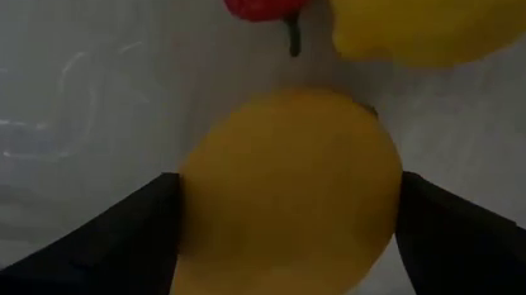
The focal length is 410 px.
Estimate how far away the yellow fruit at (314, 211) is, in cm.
10.1
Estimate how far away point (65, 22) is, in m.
0.139
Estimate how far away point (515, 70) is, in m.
0.134
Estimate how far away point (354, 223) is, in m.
0.098
